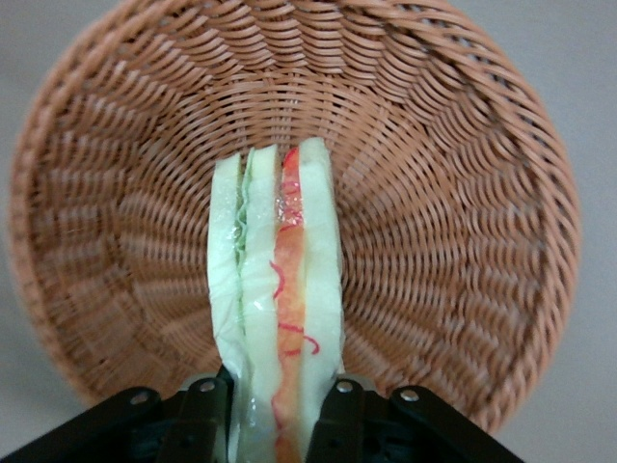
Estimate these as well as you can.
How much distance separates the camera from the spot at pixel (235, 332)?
123 mm
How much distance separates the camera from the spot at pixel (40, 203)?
199 mm
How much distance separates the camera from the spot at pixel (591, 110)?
208 mm
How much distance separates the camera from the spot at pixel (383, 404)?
114 mm
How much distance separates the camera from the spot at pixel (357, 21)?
164 mm
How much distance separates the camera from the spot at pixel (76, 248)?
222 mm
